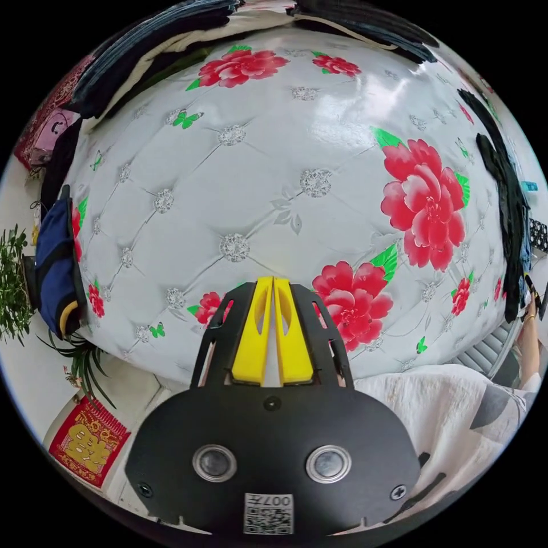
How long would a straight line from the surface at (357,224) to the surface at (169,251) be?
About 259mm.
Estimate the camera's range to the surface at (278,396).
The camera is 48mm from the surface at (278,396).
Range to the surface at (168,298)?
It's about 218mm away.
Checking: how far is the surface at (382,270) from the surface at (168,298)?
My estimate is 321mm.
